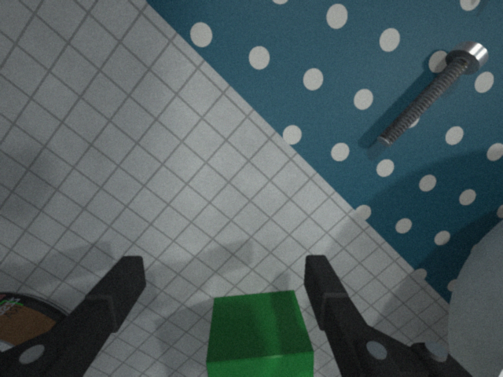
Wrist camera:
the point at 419,97 forward separation from the fingertips along the tool axis:
0.03 metres
the point at 179,35 forward separation from the fingertips along the tool axis:
0.03 metres
the point at 315,209 forward separation from the fingertips along the tool axis:
0.04 metres
hand-cam up/down offset from the gripper axis to the block:
Down: 0.04 metres
wrist frame vert delta from the tool axis to the point at 419,97:
Up: 0.08 metres
